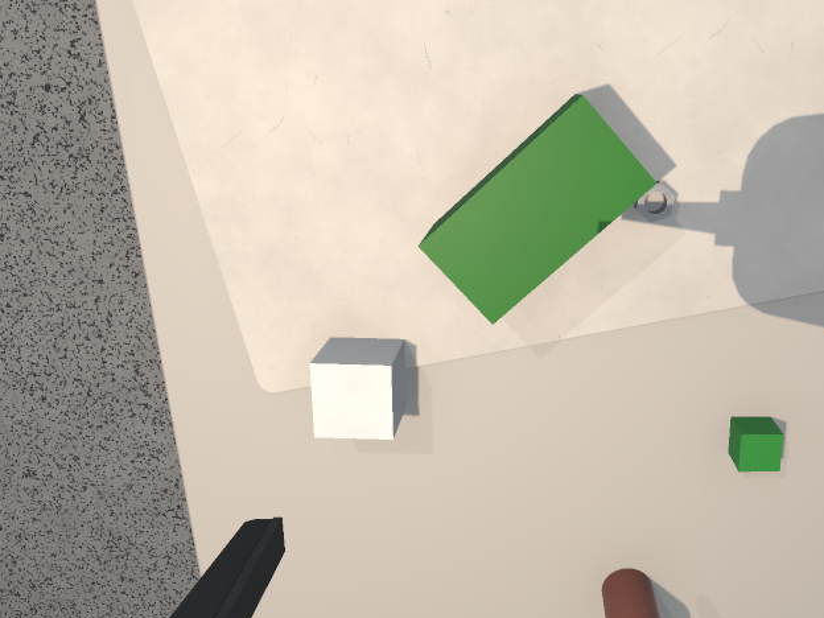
Q1. What is the up/down distance the TCP must travel in the tool frame to align with the cylinder at (630,604), in cm?
A1. 23.9 down

Q2. Can you confirm the cube at (358,388) lies to the right of the end effector?
A2. No

Q3. How much does the wrist need to advance for the fingertips to be even with the cube at (358,388), in cm? Just the number.
A3. 26.8

Q4. What three-part shift, in the hand's frame, reaches the block at (536,209), in cm?
A4. 0.5 left, 0.7 up, 25.2 forward

Q5. Is the nut at (664,207) on the gripper's line, within 4.2 centimetres?
A5. No

Q6. What's the approach distance from the fingertips to the nut at (664,207), in cm? Just the number.
A6. 30.5

